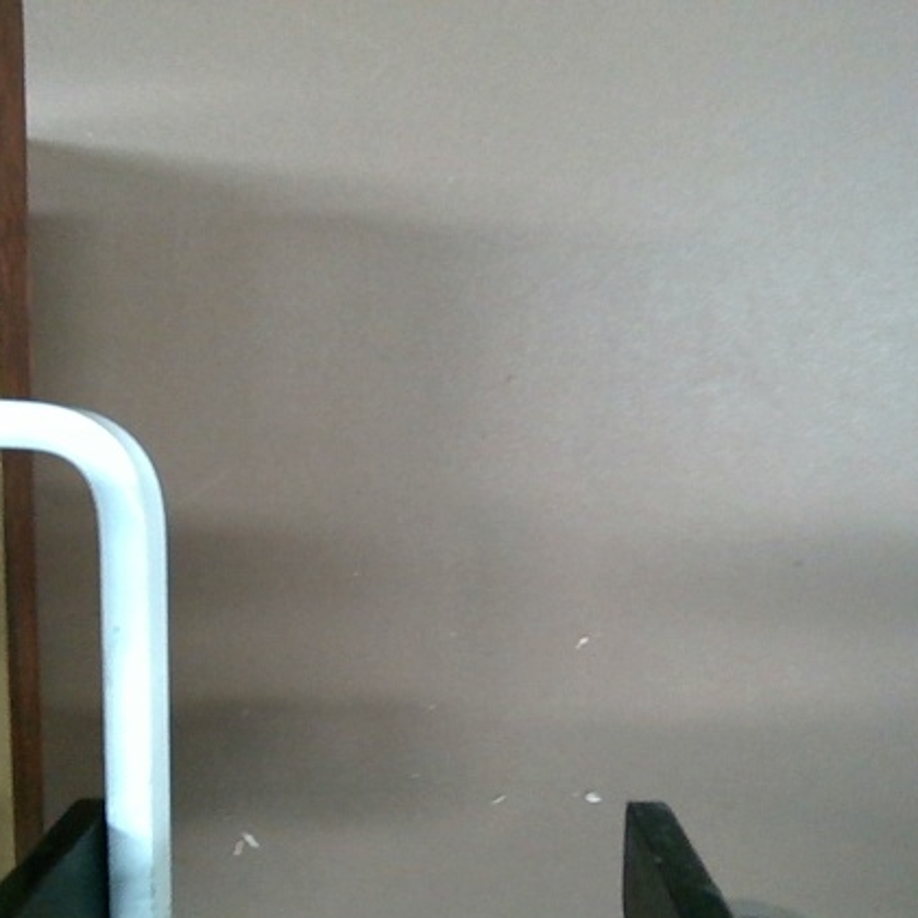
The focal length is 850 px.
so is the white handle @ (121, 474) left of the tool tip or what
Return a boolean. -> true
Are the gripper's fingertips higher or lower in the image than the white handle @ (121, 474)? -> lower
